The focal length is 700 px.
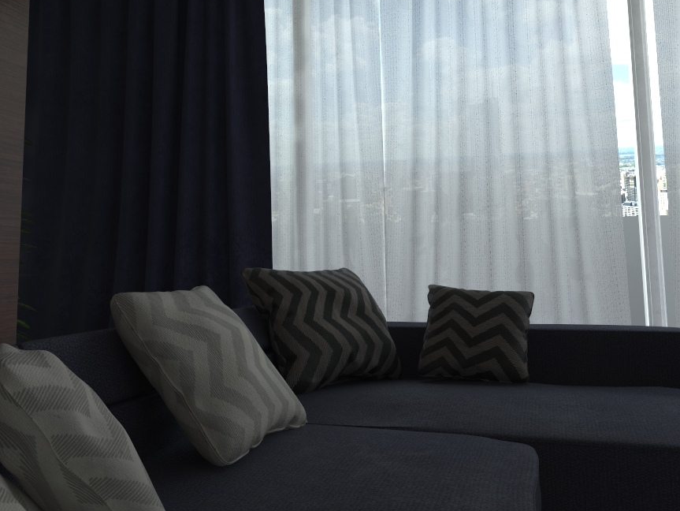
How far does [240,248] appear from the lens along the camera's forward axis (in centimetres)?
367

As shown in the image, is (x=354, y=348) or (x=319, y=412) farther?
(x=354, y=348)

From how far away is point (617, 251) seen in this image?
10.6 feet

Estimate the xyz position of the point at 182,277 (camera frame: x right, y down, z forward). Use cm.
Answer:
(-84, 11, 373)

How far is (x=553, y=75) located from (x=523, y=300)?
1.27 metres

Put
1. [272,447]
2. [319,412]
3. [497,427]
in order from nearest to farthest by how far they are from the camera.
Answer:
[272,447] → [497,427] → [319,412]

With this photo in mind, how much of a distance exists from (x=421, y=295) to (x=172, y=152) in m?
1.58

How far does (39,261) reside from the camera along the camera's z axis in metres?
4.04

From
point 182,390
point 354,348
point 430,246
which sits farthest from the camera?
point 430,246

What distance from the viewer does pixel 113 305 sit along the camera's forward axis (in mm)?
1628

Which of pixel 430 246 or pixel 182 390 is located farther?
pixel 430 246

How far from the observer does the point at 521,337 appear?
2594mm

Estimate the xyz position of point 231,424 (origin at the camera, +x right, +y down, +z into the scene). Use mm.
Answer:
(-240, 368, 1571)

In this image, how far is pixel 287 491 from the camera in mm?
1409

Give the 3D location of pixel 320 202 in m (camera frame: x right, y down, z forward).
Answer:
(-0.10, -0.28, 3.67)

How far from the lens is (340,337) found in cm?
253

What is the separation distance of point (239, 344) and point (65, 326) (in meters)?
2.60

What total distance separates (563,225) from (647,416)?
144 centimetres

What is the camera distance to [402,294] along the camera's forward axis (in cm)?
354

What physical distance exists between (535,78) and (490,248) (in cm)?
86

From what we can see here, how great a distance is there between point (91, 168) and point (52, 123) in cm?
39

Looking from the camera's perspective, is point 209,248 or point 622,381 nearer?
point 622,381

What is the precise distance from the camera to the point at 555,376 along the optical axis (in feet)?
8.82
